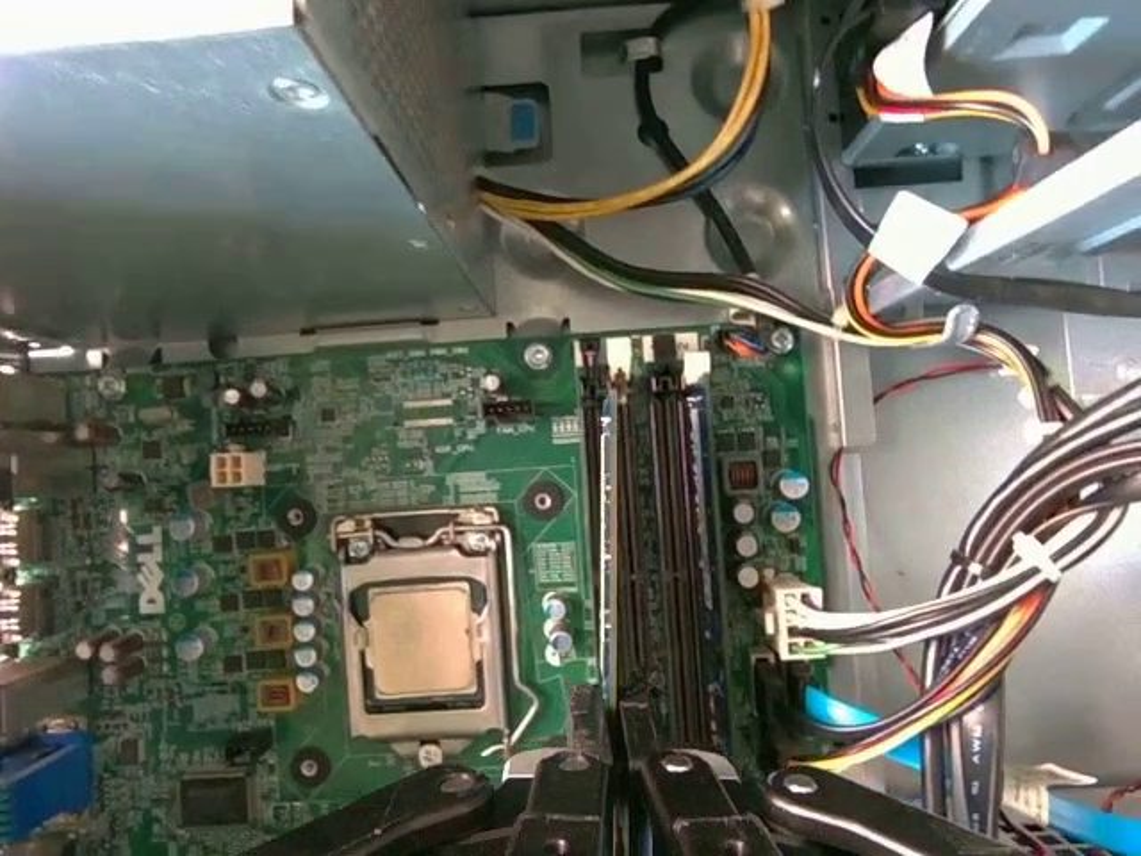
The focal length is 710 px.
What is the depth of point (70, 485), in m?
0.212
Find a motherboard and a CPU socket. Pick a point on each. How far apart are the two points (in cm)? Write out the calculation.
Motherboard: pixel (330, 571), depth ~ 21.0 cm
CPU socket: pixel (421, 571), depth ~ 20.8 cm
Difference across the image ~ 2.8 cm
Depth difference = 21.0 - 20.8 = 0.2 cm
Straight-line distance = sqrt(difference across the image**2 + depth difference**2) = sqrt(2.8**2 + 0.2**2) = 2.8 cm
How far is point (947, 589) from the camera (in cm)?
16.6
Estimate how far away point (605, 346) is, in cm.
20.4
